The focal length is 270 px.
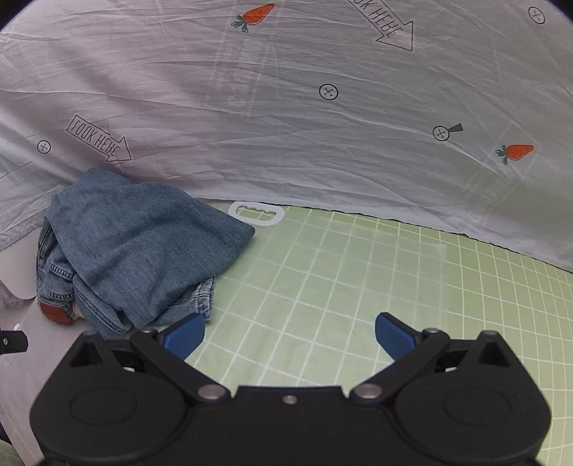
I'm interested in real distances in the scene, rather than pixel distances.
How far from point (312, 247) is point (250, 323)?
144mm

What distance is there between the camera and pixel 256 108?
1.270 feet

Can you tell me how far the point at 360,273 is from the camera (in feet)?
1.16

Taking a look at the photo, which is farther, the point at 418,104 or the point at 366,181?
the point at 366,181

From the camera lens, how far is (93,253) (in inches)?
10.72

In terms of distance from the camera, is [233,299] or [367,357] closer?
[367,357]

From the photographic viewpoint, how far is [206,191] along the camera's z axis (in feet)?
1.53

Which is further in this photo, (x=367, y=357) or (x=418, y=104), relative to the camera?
(x=418, y=104)

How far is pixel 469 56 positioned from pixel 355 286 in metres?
0.37

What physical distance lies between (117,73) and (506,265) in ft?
2.38

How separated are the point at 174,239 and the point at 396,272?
30.7 cm

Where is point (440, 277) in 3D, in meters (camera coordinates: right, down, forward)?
(0.212, 0.042, 0.341)

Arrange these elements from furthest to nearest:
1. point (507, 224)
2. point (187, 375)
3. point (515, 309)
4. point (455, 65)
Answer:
point (507, 224)
point (515, 309)
point (455, 65)
point (187, 375)

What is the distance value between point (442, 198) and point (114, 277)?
20.16 inches

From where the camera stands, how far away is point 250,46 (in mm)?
320

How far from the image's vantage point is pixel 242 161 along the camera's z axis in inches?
17.53

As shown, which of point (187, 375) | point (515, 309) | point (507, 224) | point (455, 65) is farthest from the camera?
point (507, 224)

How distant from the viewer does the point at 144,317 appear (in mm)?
271

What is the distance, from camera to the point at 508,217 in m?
0.37

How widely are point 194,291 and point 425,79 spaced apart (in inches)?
16.98

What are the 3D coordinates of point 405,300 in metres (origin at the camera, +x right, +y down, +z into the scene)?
(0.146, 0.068, 0.319)

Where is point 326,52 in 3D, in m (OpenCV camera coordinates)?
(0.049, -0.284, 0.313)

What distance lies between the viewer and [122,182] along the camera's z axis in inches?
14.49
